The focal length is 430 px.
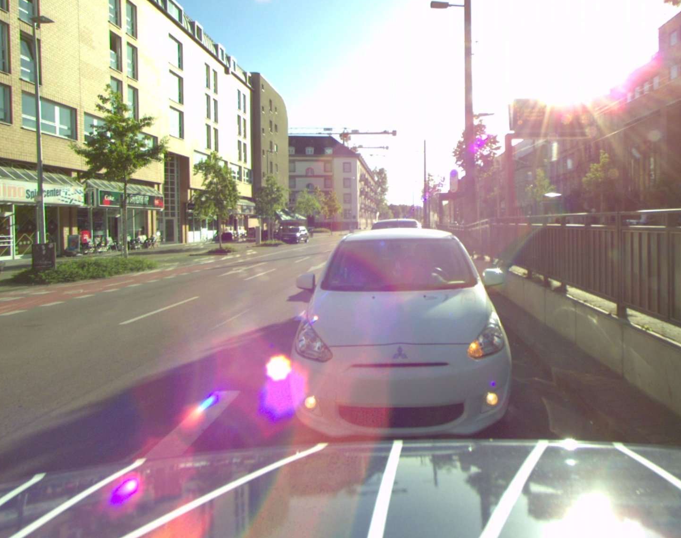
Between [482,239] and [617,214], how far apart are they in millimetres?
49419

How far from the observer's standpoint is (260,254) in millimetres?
28206

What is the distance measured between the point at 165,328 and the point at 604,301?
6890 mm

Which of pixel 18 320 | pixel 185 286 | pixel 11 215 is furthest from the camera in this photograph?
pixel 11 215

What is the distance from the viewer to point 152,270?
775 inches

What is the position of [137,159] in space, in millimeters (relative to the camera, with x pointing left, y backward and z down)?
(8200, -18812, -4627)

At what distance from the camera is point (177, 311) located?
9609mm

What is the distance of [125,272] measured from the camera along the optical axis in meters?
18.1

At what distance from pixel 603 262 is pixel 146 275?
17.2 metres

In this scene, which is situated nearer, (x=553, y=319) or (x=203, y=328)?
(x=553, y=319)

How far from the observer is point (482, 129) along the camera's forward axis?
16388mm

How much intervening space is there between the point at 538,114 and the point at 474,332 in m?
6.48

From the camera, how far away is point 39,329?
8.69 m

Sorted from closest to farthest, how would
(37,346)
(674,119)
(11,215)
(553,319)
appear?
1. (553,319)
2. (37,346)
3. (11,215)
4. (674,119)

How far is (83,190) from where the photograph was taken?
24.8 m

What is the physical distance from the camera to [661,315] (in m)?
3.01

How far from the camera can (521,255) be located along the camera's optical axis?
679 centimetres

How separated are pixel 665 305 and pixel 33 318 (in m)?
11.0

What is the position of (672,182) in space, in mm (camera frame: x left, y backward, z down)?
(-29784, -33969, -7651)

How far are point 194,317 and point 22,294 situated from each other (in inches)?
330

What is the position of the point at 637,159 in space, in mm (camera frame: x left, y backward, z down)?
(-35859, -46076, -13020)

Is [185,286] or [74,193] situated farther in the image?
[74,193]

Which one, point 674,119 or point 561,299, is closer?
point 561,299
